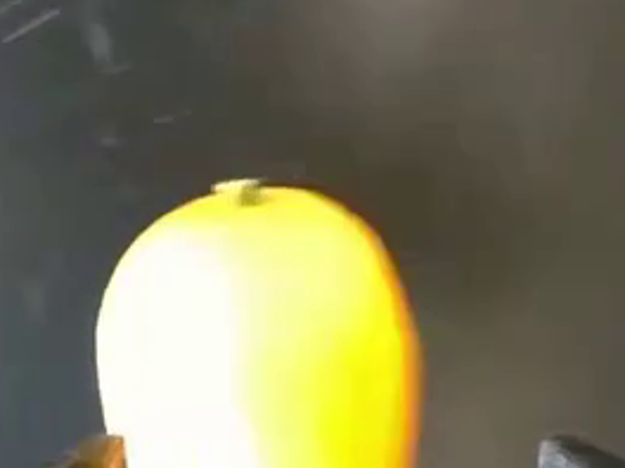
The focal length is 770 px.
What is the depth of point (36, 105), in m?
0.159
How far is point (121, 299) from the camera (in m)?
0.124
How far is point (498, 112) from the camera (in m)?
0.154
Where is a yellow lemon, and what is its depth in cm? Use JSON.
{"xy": [254, 336], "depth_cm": 11.4}
